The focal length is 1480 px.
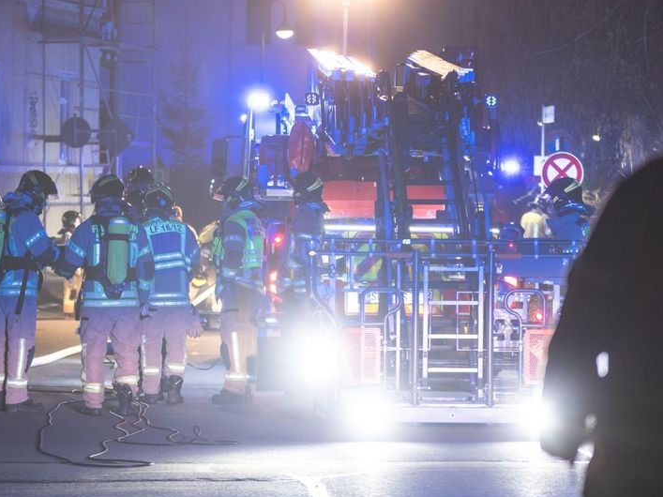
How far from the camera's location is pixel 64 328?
70.5 ft

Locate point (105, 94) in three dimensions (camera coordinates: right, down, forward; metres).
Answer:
(-6.26, -4.28, 40.63)

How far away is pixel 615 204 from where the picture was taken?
3.70 metres

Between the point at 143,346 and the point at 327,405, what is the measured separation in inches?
80.7

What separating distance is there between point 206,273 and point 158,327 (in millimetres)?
12439

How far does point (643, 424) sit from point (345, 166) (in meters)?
12.1

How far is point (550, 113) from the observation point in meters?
26.3

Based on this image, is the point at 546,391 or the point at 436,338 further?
the point at 436,338

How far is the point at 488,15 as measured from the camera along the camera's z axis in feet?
105

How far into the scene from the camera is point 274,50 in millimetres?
58908

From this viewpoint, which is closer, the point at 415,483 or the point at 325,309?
the point at 415,483

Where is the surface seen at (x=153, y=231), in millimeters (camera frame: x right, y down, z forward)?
(-1543, -150, 12733)

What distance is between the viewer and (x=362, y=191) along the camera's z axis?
15.6 meters

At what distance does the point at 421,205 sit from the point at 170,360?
9.38 ft

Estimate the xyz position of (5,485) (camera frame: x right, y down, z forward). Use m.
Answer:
(-2.00, 1.45, 8.98)

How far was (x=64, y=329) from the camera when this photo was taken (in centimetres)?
2133

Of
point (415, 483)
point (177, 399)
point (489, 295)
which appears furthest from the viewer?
point (177, 399)

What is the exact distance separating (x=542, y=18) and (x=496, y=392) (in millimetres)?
18170

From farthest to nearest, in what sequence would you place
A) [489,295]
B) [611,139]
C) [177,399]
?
1. [611,139]
2. [177,399]
3. [489,295]

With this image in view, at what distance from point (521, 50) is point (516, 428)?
19.7 m

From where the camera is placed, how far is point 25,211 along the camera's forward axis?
41.0 feet

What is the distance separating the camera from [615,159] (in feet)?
94.1

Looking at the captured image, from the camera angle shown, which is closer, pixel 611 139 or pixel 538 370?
pixel 538 370
